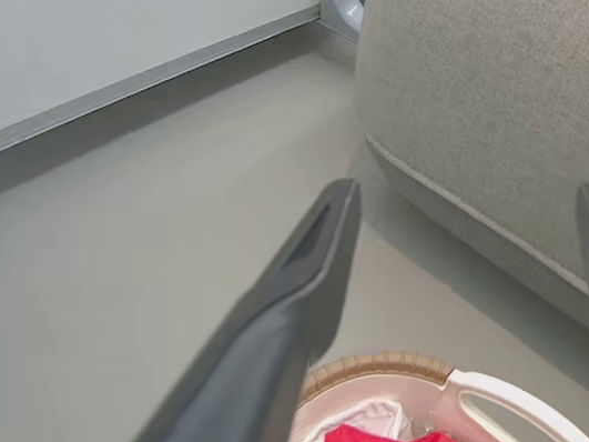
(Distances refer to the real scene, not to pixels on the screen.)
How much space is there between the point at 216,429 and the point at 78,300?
0.466 metres

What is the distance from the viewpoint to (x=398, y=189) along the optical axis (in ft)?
1.563

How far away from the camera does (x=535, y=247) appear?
0.372m

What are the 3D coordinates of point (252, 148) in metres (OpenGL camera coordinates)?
(-0.044, 0.080, -0.623)

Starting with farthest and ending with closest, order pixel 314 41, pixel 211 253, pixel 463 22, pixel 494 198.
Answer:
pixel 314 41 > pixel 211 253 > pixel 494 198 > pixel 463 22

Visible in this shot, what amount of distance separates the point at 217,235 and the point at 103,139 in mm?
185

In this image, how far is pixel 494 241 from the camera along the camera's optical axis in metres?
0.412

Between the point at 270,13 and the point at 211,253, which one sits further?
the point at 270,13

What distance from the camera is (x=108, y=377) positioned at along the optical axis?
460mm

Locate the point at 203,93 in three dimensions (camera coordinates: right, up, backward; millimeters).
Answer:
(-105, 153, -687)

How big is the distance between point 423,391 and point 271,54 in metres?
0.552

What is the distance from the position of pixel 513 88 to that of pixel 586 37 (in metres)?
0.058

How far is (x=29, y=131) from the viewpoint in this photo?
55.1 cm

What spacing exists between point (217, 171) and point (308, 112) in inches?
5.35

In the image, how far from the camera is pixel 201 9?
58.8cm

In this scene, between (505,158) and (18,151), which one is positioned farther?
(18,151)

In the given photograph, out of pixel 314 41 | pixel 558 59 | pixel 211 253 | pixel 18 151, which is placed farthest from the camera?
pixel 314 41

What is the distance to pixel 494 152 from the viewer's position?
354 mm

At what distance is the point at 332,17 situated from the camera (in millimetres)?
683

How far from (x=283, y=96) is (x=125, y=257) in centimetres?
26.9

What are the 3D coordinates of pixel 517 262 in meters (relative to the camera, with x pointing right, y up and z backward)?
(0.174, -0.035, -0.406)

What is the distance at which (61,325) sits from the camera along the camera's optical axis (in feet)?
1.609
